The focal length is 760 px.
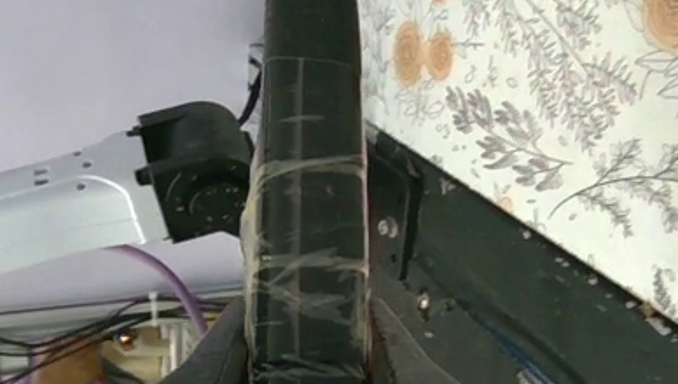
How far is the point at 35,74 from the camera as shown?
74.6 centimetres

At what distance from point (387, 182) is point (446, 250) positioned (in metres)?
0.07

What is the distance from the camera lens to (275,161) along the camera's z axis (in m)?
0.12

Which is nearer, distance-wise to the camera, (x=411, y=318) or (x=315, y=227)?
(x=315, y=227)

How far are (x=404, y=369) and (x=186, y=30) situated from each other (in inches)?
28.63

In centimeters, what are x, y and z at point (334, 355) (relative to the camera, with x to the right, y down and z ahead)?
(-0.1, 2.3, 10.3)

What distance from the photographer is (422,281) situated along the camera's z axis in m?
0.46

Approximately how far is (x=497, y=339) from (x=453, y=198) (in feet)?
0.28

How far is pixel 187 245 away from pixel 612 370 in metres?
0.59

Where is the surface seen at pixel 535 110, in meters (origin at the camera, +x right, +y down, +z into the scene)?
(0.091, -0.037, 0.355)

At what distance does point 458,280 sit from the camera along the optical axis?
0.43 metres

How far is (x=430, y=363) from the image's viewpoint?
10.7cm

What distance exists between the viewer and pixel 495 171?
388 millimetres

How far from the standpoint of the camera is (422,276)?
18.22 inches

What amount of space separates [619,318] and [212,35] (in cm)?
58.8

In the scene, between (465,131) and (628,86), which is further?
(465,131)

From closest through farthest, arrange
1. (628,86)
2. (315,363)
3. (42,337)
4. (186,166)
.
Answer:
1. (315,363)
2. (628,86)
3. (186,166)
4. (42,337)

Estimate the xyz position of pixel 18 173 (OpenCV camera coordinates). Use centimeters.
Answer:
(-20.4, -1.2, 47.4)

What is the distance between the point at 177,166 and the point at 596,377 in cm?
27.2

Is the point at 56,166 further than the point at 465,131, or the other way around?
the point at 56,166

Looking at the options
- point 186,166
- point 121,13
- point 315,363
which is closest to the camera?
point 315,363

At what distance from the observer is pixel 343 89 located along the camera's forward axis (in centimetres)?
12.2

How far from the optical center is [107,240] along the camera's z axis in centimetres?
48.3
